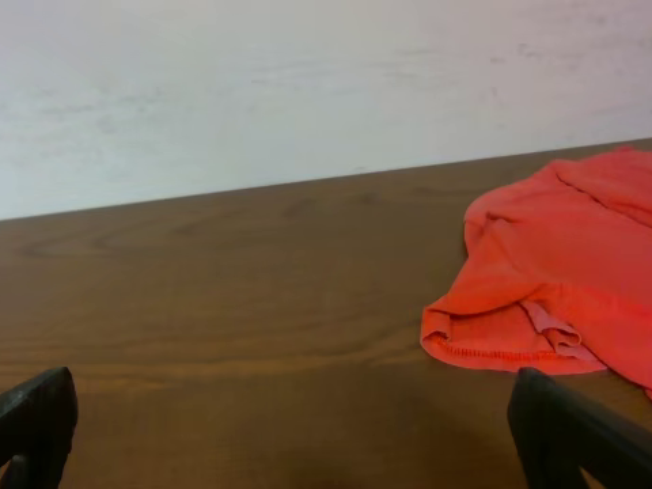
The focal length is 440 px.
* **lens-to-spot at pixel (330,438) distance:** 274 millimetres
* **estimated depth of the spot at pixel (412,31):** 525 millimetres
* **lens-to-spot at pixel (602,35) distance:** 548 millimetres
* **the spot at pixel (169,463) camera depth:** 265 millimetres
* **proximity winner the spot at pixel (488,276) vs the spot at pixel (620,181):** The spot at pixel (488,276)
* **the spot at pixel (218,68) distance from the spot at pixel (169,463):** 436 millimetres
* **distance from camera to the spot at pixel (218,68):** 524 millimetres
